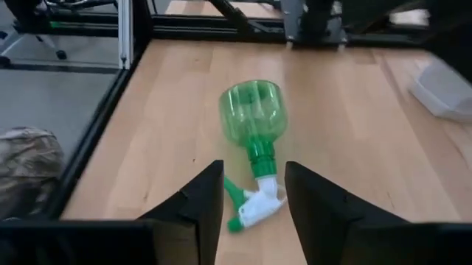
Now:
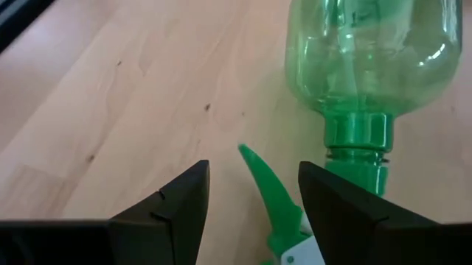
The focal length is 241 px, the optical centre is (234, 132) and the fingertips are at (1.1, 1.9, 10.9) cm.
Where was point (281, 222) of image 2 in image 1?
[235, 196]
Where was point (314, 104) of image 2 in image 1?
[240, 142]
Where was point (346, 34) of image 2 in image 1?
[240, 113]
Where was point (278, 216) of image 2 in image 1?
[233, 194]
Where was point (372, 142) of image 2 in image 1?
[265, 153]
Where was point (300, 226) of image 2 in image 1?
[244, 196]
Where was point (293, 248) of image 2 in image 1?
[242, 205]
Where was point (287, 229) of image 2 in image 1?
[239, 199]
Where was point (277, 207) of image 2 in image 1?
[233, 192]
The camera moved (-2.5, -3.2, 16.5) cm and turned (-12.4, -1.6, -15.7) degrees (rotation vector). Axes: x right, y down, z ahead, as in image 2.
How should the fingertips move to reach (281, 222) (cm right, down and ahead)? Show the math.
Same point in image 1: (235, 196)
Lens distortion: small
Without the rotation = (235, 196) rotated by (12.4, 1.6, 15.7) degrees = (232, 142)
Shift in y = 142 − 222 = -80 px
Pixels from centre = 142 − 132 = 10 px
Depth = (focal length × move down − pixels from centre × move ahead) / shift = (241 × (-3.2) − 10 × 16.5) / (-80) = (-771.2 − 165) / (-80) = -936.2 / (-80) = 11.7 cm
Right of the camera = (x − centre x) × depth / focal length = (281 − 234) × 11.7 / 241 = 2.3 cm
Down from the camera = (y − centre y) × depth / focal length = (222 − 132) × 11.7 / 241 = 4.4 cm
Offset = (right, down, depth) − fingertips = (2.3, 4.4, 11.7) − (1.1, 1.9, 10.9) = (1.2, 2.5, 0.8) cm
If I closed now, would that point be between the fingertips? no
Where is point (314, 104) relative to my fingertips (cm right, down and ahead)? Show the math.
Same point in image 1: (240, 142)
Lens distortion: small
Without the rotation = (240, 142) rotated by (12.4, 1.6, 15.7) degrees = (251, 92)
Shift in x = 251 − 314 = -63 px
Pixels from centre = 251 − 234 = 17 px
Depth = (focal length × move right − pixels from centre × move ahead) / shift = (241 × (-2.5) − 17 × 16.5) / (-63) = (-602.5 − 280.5) / (-63) = -883 / (-63) = 14.0 cm
Right of the camera = (x − centre x) × depth / focal length = (314 − 234) × 14.0 / 241 = 4.6 cm
Down from the camera = (y − centre y) × depth / focal length = (104 − 132) × 14.0 / 241 = -1.6 cm
Offset = (right, down, depth) − fingertips = (4.6, -1.6, 14.0) − (1.1, 1.9, 10.9) = (3.5, -3.5, 3.1) cm
If I closed now, would that point be between the fingertips? no
